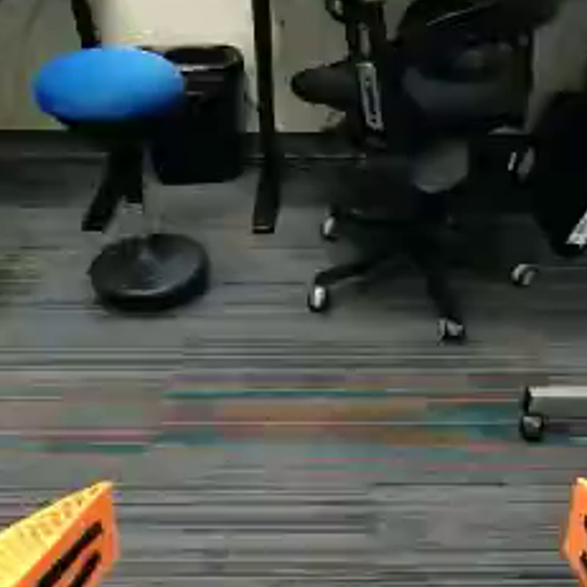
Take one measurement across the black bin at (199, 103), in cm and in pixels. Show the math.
True span ~ 45.5 cm
Endpoints: (199, 47), (199, 181)
Span in the image = 181 - 47 = 134 px
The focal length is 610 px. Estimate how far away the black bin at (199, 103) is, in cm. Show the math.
Depth = focal length * true span / span in the image = 610 * 45.5 / 134 = 207.1 cm
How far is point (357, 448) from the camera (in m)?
1.307
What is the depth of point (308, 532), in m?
1.149
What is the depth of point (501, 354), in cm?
153.9
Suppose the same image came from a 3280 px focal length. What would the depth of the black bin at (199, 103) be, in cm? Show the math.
Depth = focal length * true span / span in the image = 3280 * 45.5 / 134 = 1113.7 cm
